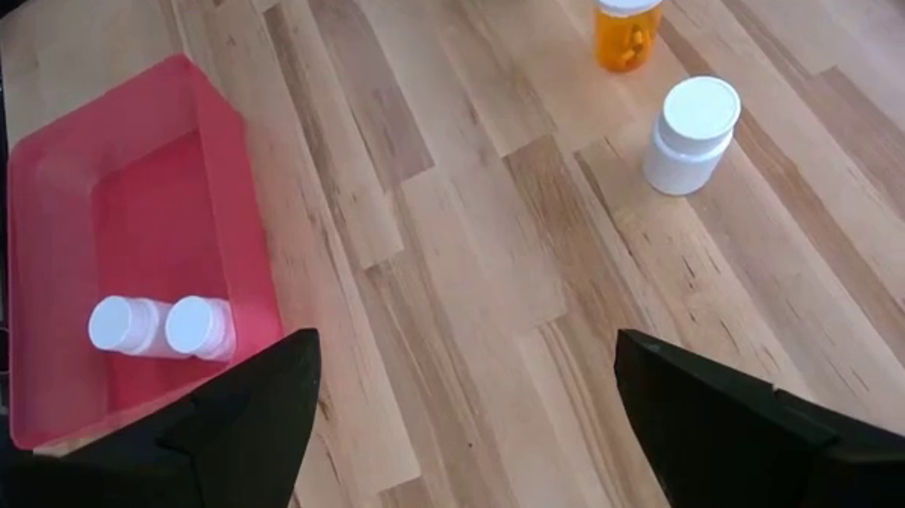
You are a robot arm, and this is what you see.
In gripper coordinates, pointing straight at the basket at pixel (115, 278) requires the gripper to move down.
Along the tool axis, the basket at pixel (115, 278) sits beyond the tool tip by 11.7 in.
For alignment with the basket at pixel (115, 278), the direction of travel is left.
